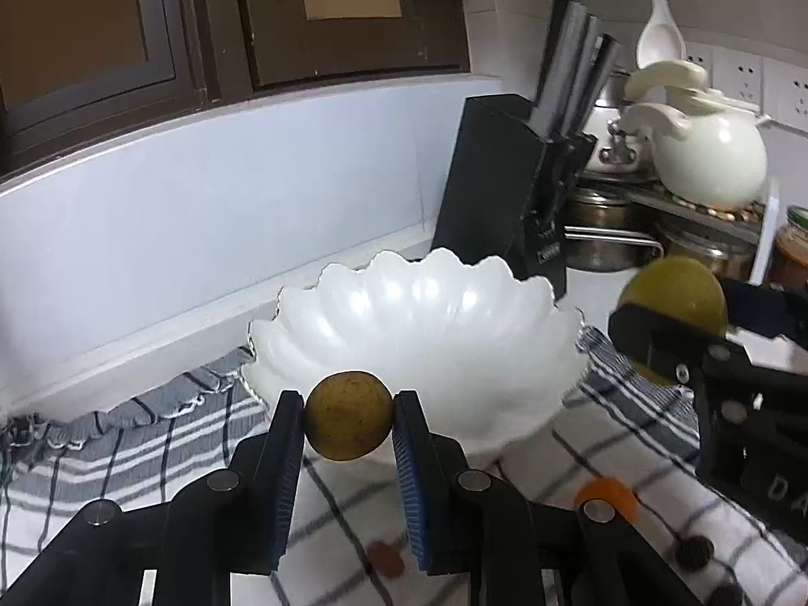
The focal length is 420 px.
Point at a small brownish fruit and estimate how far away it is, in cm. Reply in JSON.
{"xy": [350, 416], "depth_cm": 10.8}
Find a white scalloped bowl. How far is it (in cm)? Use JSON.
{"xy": [414, 324], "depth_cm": 42.5}
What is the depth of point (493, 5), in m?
0.476
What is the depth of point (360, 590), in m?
0.208
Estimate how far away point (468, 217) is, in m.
0.436
